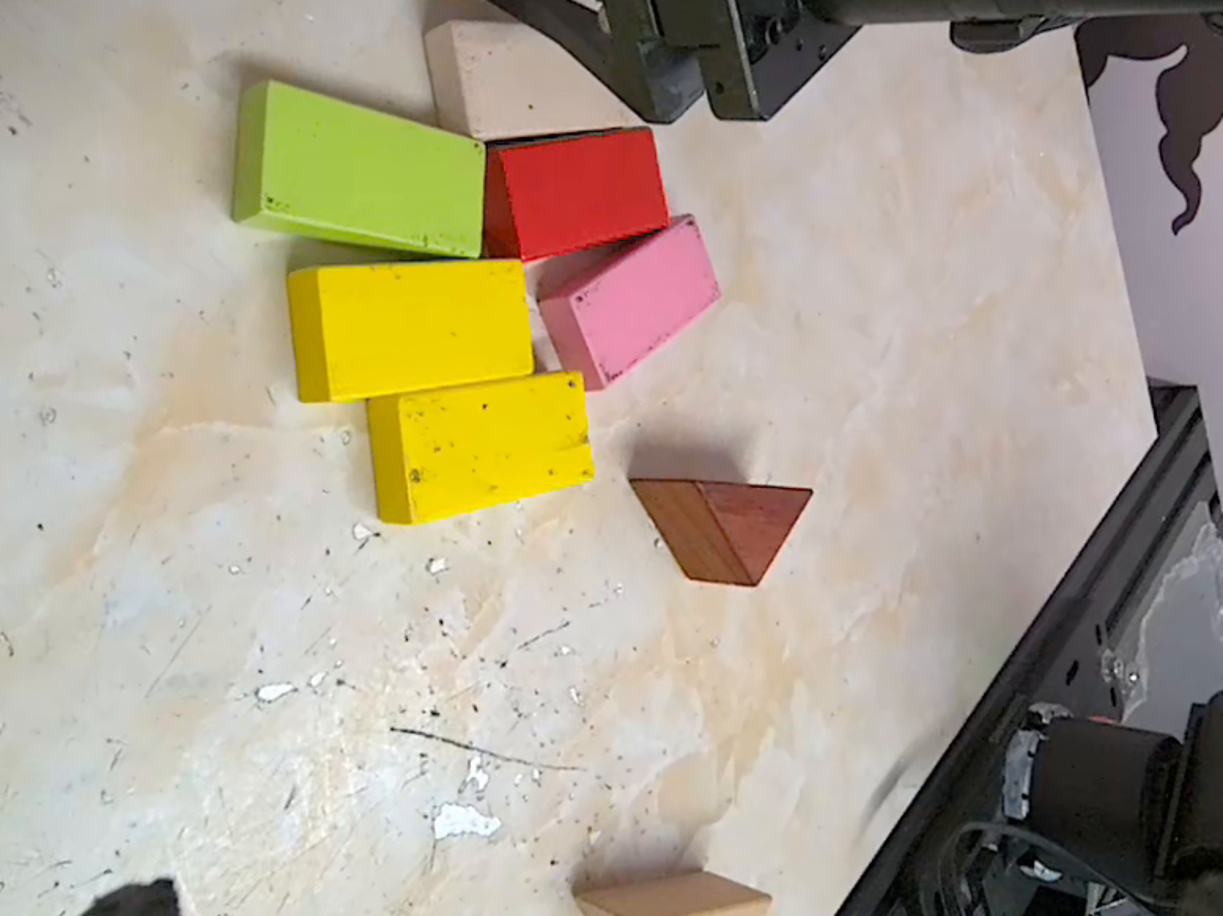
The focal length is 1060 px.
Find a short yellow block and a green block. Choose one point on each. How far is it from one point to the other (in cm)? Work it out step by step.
Short yellow block: pixel (471, 446), depth ~ 26.9 cm
Green block: pixel (356, 177), depth ~ 25.1 cm
Difference across the image ~ 6.6 cm
Depth difference = 26.9 - 25.1 = 1.8 cm
Distance = sqrt(difference across the image**2 + depth difference**2) = sqrt(6.6**2 + 1.8**2) = 6.8 cm
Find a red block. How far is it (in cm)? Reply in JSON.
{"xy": [576, 189], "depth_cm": 30.1}
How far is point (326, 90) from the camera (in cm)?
26.2
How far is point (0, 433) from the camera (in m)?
0.206
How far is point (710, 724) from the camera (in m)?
0.350
